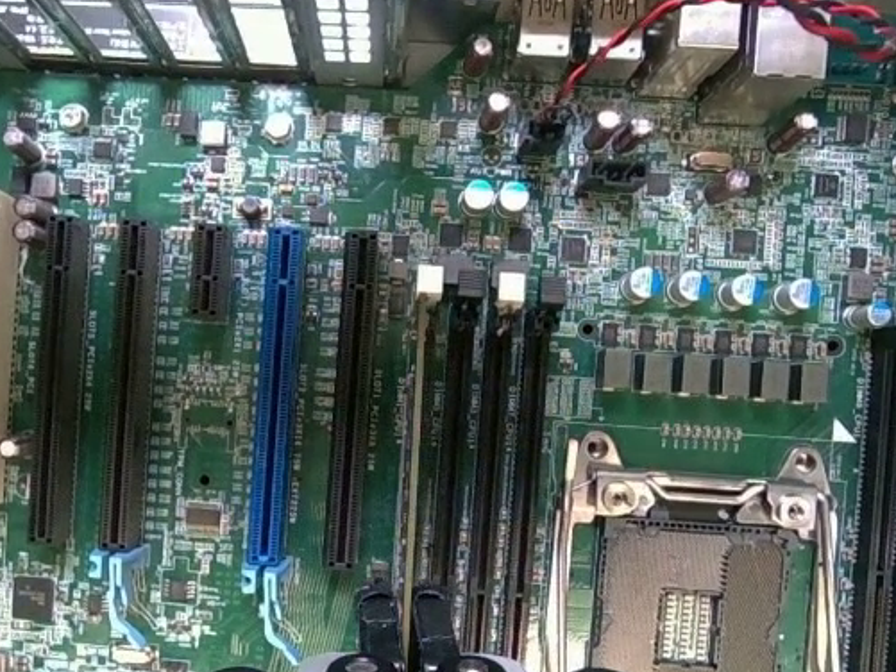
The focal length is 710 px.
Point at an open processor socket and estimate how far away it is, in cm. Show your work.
Location: (694, 601)
Edge pixels: (550, 575), (835, 602)
Span in the image = √((835 - 550)² + (602 - 575)²) = 286 px
Physical span ≈ 7.7 cm
Depth = focal length · physical span / span in the image = 710 · 7.7 / 286 = 19.1 cm
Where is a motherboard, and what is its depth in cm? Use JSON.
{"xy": [201, 424], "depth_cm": 19.7}
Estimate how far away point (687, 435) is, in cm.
19.0
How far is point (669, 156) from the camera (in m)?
0.19
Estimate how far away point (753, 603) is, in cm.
18.9
